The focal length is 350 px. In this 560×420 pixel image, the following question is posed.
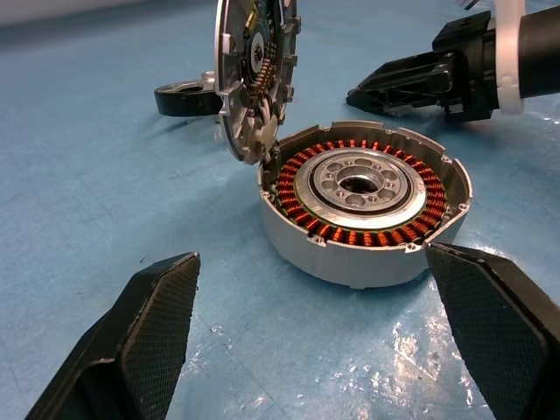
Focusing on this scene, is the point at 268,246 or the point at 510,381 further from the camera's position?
the point at 268,246

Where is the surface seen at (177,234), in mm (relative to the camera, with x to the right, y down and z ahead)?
(-50, 11, 168)

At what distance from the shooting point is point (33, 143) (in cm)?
22.8

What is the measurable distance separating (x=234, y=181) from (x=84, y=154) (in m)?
0.103

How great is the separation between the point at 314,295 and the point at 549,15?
19.3 centimetres

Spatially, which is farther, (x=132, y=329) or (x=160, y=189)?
(x=160, y=189)

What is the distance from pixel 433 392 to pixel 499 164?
15.0 cm

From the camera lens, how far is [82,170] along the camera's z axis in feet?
0.681

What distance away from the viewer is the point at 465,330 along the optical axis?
0.277ft

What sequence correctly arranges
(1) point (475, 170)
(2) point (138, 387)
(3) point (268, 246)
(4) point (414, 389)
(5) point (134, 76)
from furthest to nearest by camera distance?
(5) point (134, 76)
(1) point (475, 170)
(3) point (268, 246)
(4) point (414, 389)
(2) point (138, 387)

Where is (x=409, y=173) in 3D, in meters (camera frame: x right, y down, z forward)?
(0.062, -0.018, 0.161)

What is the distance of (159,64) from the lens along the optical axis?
331mm

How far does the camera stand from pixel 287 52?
16.2 cm

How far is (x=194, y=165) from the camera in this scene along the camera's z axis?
0.210m

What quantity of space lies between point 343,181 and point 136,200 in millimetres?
111

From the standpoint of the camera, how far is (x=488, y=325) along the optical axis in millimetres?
74

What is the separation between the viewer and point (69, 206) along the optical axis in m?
0.184
